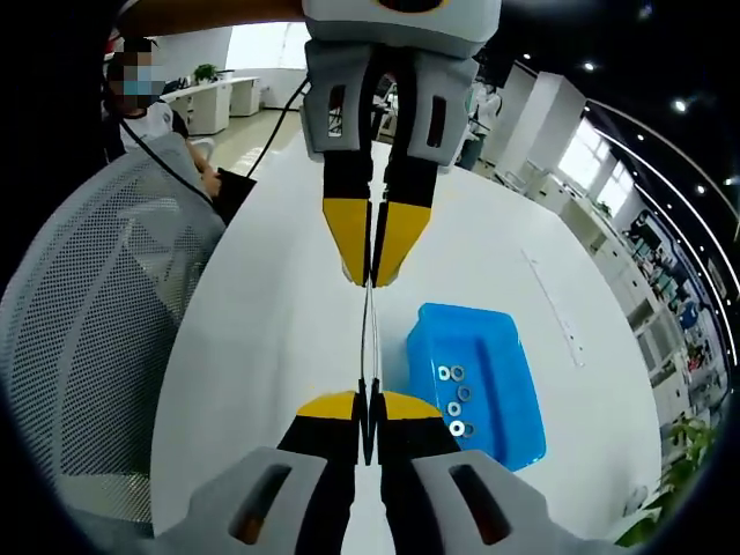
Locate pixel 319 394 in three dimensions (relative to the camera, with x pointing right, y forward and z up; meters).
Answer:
(-0.046, 0.194, -0.097)

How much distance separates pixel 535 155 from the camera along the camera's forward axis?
10.042ft

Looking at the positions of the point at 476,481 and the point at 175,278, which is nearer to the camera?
the point at 476,481

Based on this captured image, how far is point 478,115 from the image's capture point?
2.08 metres

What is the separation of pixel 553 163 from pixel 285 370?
4.93m

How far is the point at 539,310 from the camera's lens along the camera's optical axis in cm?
36.3

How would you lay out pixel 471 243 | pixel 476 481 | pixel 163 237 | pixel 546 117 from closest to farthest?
pixel 476 481
pixel 163 237
pixel 471 243
pixel 546 117

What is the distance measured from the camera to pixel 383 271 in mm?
124

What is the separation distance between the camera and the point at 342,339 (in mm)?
237

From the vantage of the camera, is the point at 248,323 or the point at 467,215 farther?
the point at 467,215

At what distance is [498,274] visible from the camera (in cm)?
39.2

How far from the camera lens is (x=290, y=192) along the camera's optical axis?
15.19 inches

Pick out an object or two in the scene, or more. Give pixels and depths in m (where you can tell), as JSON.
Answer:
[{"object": "tweezers", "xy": [370, 335]}, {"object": "container", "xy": [491, 347], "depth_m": 0.260}]

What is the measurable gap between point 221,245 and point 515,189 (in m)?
2.54

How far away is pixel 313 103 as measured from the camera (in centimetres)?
8.7

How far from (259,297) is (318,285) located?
0.07 m

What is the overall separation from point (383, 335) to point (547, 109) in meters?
4.52

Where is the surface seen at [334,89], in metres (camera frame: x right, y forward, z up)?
(-0.017, 0.085, 0.088)
